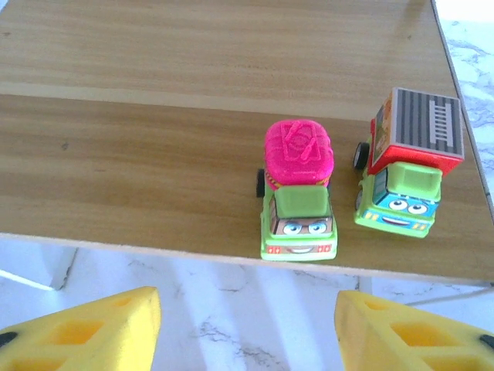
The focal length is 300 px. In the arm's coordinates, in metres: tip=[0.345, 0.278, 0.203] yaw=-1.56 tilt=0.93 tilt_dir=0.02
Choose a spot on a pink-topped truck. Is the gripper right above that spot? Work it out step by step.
Pink-topped truck: pixel (299, 231)
Going straight down, the gripper lands at: (254, 337)
Error right in the picture ≈ 0.018 m
Error up in the picture ≈ 0.025 m
Picture right, in the arm's axes = (cos(yaw), sin(yaw)) = (cos(-1.56), sin(-1.56)) = (0.011, -1.000)
Picture up, in the arm's axes = (-sin(yaw), cos(yaw)) = (1.000, 0.011)
Move = error right * picture right + error up * picture up = 0.018 * (0.011, -1.000) + 0.025 * (1.000, 0.011) = (0.025, -0.018) m
New position = tip + move = (0.345, 0.278) + (0.025, -0.018) = (0.370, 0.260) m
Distance to move = sqrt(0.025^2 + (-0.018)^2) = 0.031 m
Lined up (within 0.02 m)? 0.031 >= 0.02, so no
